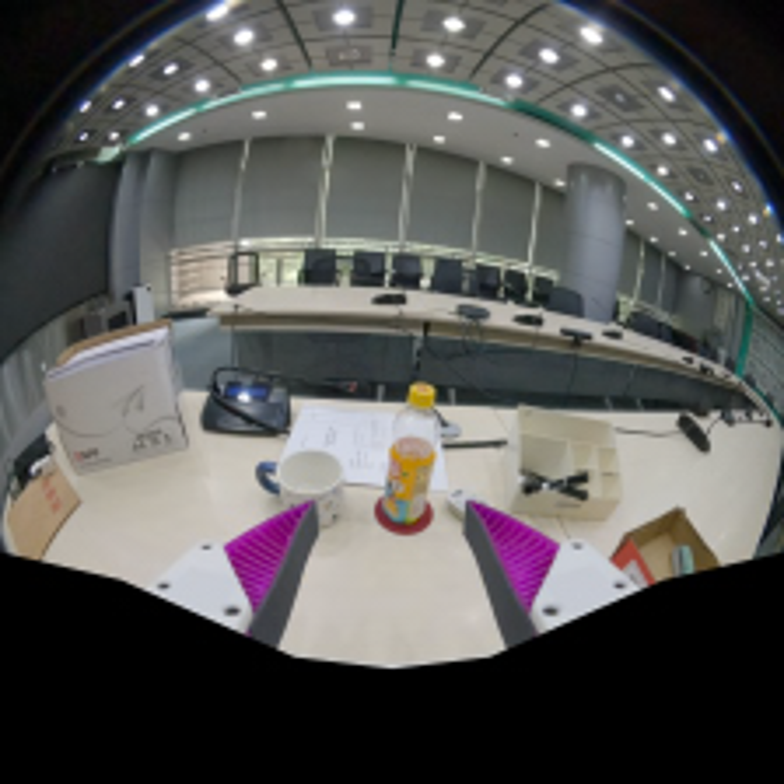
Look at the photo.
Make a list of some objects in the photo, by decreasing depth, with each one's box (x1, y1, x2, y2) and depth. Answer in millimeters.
1. black office chair: [532, 276, 553, 308], 5435 mm
2. black office chair: [504, 270, 528, 304], 5290 mm
3. black office chair: [476, 266, 500, 301], 4991 mm
4. black office chair: [388, 252, 424, 290], 4773 mm
5. black office chair: [430, 259, 462, 294], 4519 mm
6. black office chair: [224, 252, 259, 298], 4166 mm
7. black office chair: [301, 248, 336, 284], 3932 mm
8. black office chair: [546, 287, 584, 318], 2924 mm
9. white paper sheet: [284, 406, 448, 490], 573 mm
10. beige organizer box: [508, 406, 623, 522], 485 mm
11. white mug: [256, 452, 343, 525], 439 mm
12. red coaster: [374, 497, 434, 536], 433 mm
13. plastic drink bottle: [382, 382, 441, 525], 348 mm

